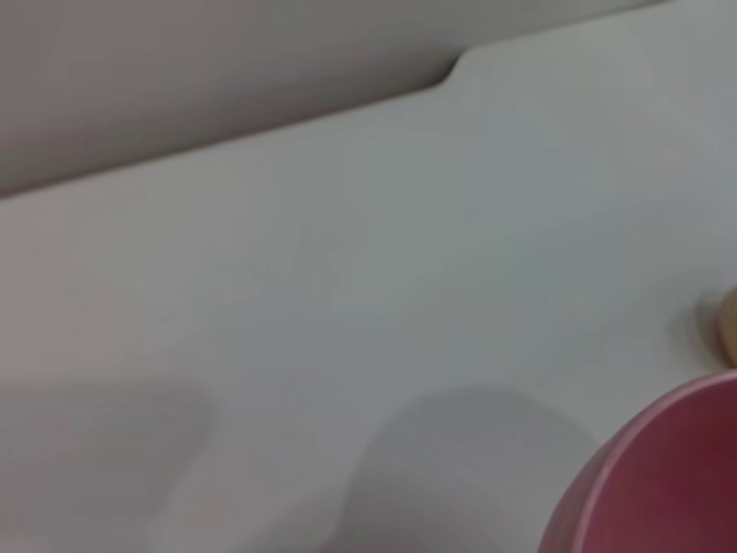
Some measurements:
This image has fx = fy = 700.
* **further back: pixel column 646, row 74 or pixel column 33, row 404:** pixel column 646, row 74
